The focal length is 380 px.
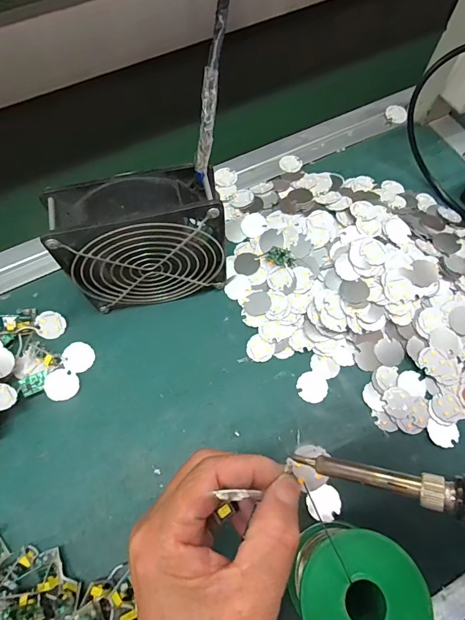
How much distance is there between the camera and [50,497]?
28.9 cm

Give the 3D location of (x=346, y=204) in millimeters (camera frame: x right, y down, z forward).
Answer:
(108, -101, 364)

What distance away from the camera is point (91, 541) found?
277 millimetres

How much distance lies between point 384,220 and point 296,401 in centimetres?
18.6

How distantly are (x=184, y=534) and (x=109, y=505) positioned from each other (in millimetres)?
148

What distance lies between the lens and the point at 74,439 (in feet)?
0.996

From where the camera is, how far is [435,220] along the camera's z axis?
375 mm

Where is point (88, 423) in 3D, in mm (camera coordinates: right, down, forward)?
(-116, 92, 309)

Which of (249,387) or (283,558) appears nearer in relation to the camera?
(283,558)

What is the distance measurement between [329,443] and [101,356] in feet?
0.669

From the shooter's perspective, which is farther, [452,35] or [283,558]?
[452,35]

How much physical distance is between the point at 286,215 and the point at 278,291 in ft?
0.269

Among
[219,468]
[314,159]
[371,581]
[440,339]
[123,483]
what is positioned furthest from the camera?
[314,159]

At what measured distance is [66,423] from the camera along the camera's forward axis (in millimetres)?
308

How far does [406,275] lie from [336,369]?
0.334 ft

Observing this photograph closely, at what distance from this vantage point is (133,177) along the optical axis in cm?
25.9

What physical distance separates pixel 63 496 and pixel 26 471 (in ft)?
0.118

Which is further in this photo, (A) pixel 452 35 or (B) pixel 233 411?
(A) pixel 452 35

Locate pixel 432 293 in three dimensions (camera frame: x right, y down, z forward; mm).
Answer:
(175, -14, 336)

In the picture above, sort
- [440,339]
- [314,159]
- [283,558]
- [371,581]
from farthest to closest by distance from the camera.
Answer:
[314,159]
[440,339]
[371,581]
[283,558]

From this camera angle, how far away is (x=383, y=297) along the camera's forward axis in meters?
0.327

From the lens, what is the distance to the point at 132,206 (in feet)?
0.820

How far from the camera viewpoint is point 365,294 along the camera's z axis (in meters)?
0.328
